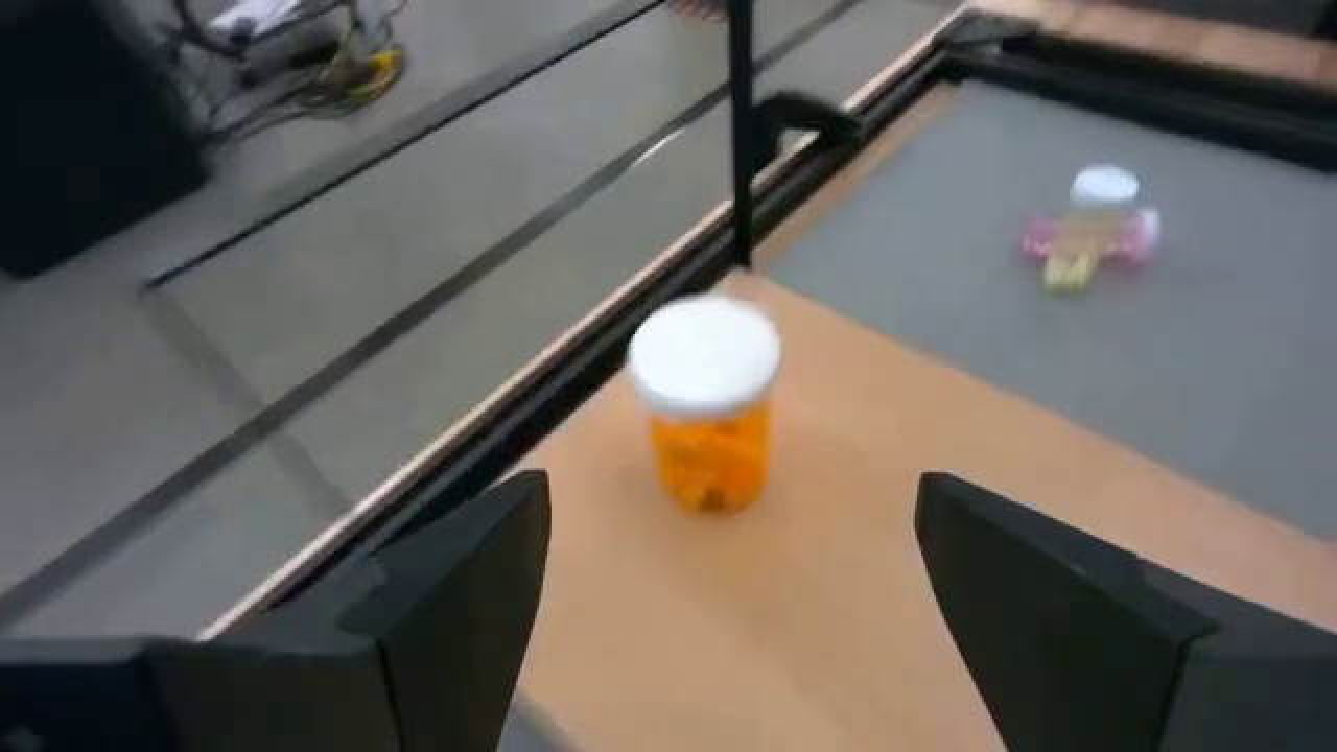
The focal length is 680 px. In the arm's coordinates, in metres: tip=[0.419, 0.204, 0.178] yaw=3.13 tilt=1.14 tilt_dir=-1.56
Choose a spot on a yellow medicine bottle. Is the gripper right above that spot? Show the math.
Yellow medicine bottle: at (702, 358)
Spot straight below the gripper: (738, 743)
Gap right in the picture ≈ -0.005 m
Gap up in the picture ≈ 0.084 m
Picture right, in the arm's axes = (cos(yaw), sin(yaw)) = (cos(3.13), sin(3.13)) = (-1.000, 0.012)
Picture up, in the arm's axes = (-sin(yaw), cos(yaw)) = (-0.012, -1.000)
Move = gap right · picture right + gap up · picture up = -0.005 · (-1.000, 0.012) + 0.084 · (-0.012, -1.000) = (0.004, -0.084) m
Target = tip + move = (0.419, 0.204) + (0.004, -0.084) = (0.423, 0.120) m
Distance to move = √(0.004² + (-0.084)²) = 0.084 m
Lined up (within 0.02 m)? 0.084 ≥ 0.02, so no
